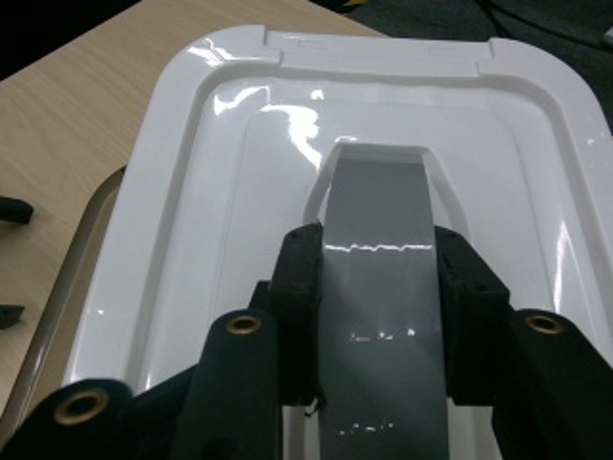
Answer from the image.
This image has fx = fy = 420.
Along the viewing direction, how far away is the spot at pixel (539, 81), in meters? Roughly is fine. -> about 0.15 m
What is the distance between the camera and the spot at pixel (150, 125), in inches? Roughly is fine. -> about 5 in
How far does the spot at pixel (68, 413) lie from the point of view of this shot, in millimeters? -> about 57 mm
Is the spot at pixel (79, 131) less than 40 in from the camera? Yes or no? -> yes
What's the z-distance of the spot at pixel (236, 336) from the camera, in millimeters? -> about 65 mm
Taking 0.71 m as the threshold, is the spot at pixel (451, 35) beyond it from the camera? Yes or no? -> yes
